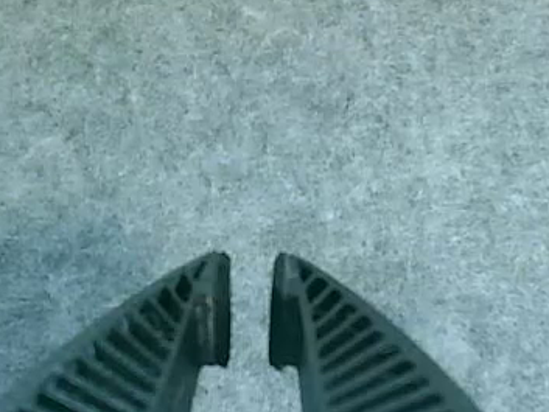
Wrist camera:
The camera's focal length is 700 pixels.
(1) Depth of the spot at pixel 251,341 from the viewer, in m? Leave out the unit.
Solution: 0.199
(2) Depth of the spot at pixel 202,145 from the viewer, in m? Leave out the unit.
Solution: 0.219
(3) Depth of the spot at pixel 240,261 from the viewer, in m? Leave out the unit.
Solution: 0.206
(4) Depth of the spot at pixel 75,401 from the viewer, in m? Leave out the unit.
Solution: 0.089
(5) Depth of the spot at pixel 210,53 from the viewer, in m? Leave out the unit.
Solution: 0.230
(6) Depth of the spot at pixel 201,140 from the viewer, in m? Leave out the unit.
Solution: 0.219
